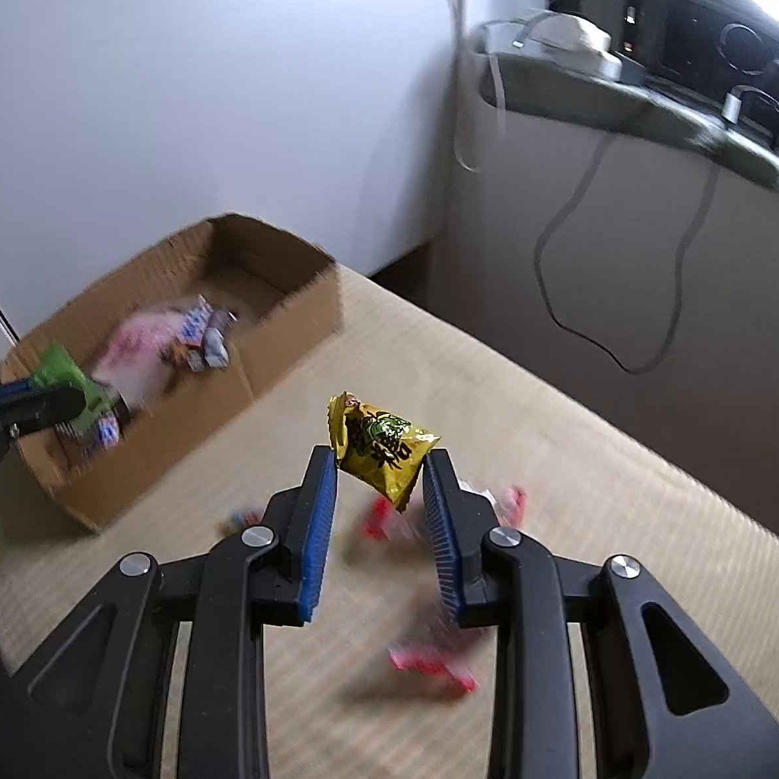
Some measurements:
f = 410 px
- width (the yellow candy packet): 2 cm
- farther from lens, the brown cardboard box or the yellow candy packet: the brown cardboard box
